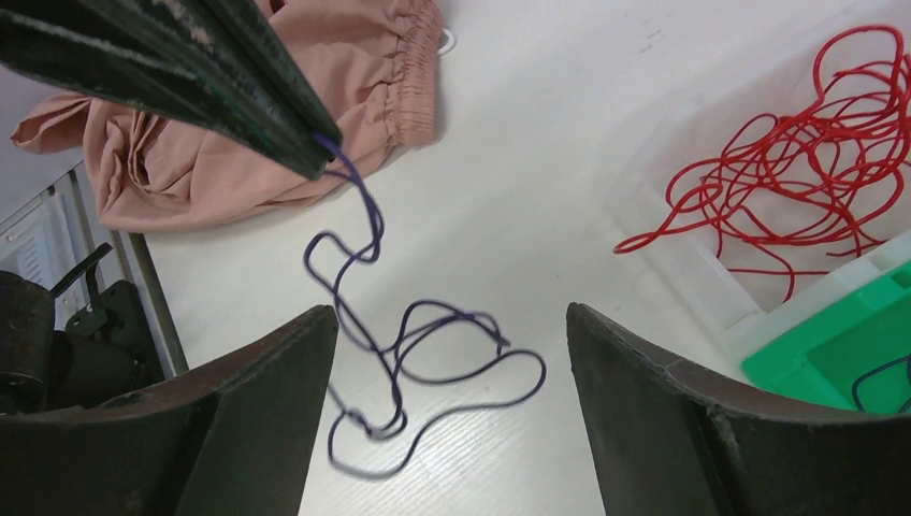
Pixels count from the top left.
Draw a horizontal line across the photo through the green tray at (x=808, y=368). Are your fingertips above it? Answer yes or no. Yes.
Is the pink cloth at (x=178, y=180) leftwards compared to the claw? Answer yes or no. Yes.
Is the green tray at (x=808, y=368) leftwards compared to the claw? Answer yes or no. No.
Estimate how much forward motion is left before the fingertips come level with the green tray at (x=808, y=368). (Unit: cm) 1.2 centimeters.
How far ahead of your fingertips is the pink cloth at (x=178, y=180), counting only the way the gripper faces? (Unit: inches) 9.7 inches.
